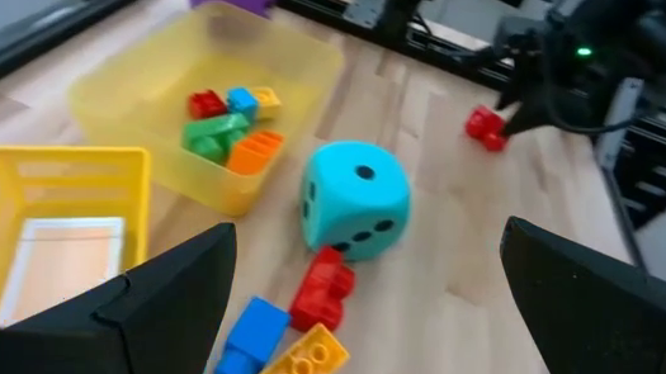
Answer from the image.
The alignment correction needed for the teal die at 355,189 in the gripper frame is 0.8 centimetres right and 7.6 centimetres down.
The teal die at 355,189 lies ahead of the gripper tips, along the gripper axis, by 21.0 centimetres.
